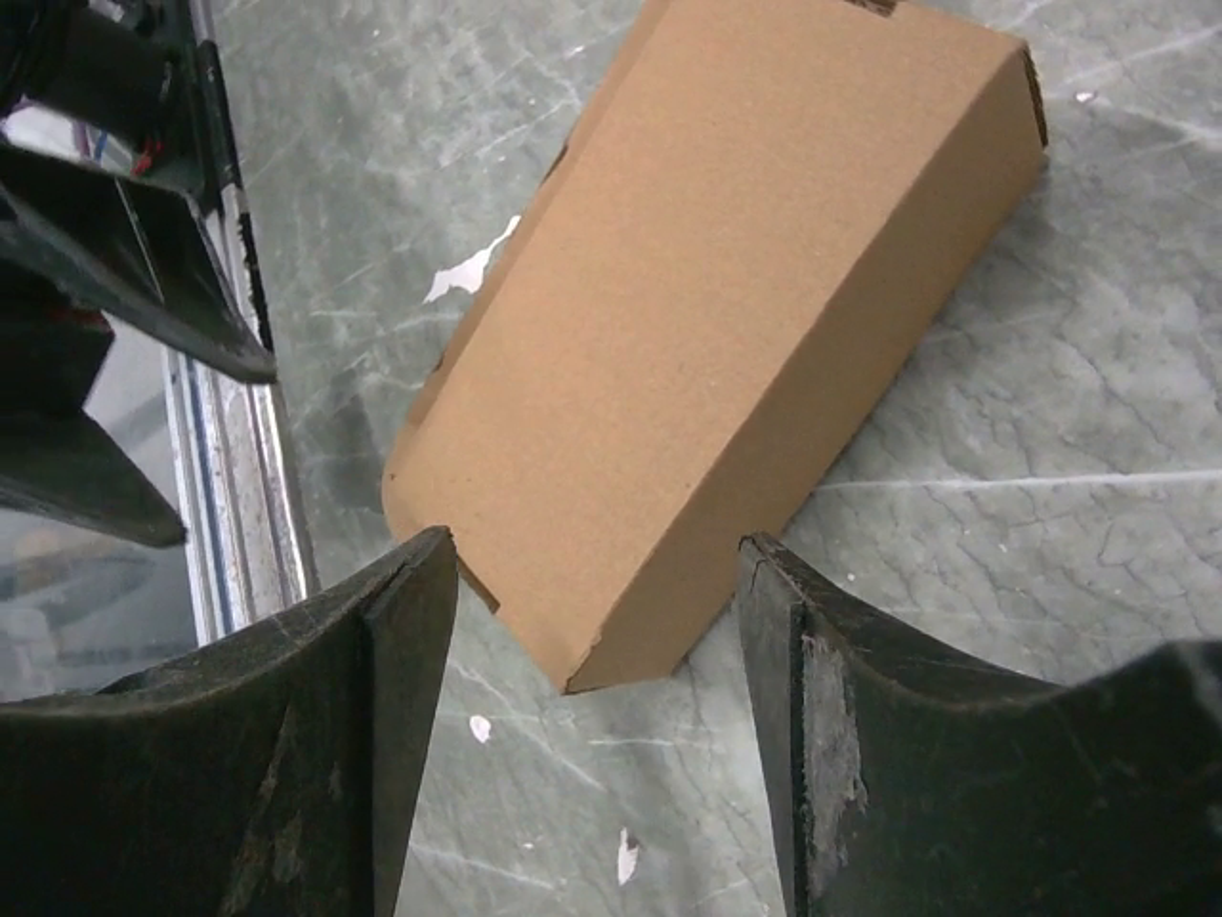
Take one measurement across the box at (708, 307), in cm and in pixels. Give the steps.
True size ≈ 11.3 cm
Edges: (539, 186), (863, 418)
Apparent size = √((863 - 539)² + (418 - 186)²) = 398 px
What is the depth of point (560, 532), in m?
0.196
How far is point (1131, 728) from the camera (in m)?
0.038
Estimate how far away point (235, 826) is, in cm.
6.2
